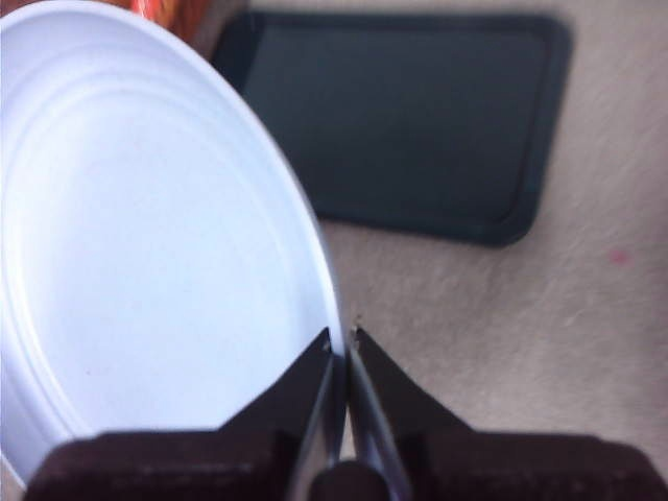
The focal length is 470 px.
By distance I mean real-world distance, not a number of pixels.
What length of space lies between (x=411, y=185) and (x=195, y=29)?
0.799 feet

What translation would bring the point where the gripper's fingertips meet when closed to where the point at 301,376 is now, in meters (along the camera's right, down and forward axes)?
(-0.010, -0.003, -0.024)

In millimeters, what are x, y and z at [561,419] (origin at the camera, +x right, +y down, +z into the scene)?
(117, 91, 254)

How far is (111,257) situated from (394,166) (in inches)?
7.72

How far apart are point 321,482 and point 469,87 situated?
11.95 inches

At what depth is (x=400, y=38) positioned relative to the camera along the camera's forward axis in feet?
1.14

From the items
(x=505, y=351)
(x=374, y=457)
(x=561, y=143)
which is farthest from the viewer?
(x=561, y=143)

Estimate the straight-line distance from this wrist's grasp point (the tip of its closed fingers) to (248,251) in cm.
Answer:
5.4

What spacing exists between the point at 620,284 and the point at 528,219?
0.06m

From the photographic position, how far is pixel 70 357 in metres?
0.20

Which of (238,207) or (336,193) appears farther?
(336,193)

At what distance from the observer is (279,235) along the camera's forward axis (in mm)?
149

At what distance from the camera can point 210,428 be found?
17.5cm

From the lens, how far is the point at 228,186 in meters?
0.15

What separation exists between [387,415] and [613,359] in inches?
8.71

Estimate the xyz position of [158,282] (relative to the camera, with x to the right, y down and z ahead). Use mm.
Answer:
(-68, 12, 175)

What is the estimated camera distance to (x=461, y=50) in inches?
13.02

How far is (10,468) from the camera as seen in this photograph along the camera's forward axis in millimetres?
194

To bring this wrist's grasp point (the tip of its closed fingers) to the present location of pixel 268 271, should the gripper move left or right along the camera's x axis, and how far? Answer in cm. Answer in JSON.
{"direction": "left", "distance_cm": 2.5}

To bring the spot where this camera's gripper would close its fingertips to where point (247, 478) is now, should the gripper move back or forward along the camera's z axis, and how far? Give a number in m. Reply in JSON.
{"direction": "back", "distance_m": 0.070}

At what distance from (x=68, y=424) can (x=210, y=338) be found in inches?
3.45

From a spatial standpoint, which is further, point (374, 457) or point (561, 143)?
point (561, 143)

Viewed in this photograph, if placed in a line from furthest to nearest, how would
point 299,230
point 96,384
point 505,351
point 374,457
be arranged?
point 505,351 > point 96,384 > point 299,230 > point 374,457

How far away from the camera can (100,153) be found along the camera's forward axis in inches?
6.73

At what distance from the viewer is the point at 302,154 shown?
0.35 metres

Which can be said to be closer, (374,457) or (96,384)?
(374,457)

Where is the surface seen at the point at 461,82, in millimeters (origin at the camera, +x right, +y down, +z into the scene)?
(82, -114, 324)
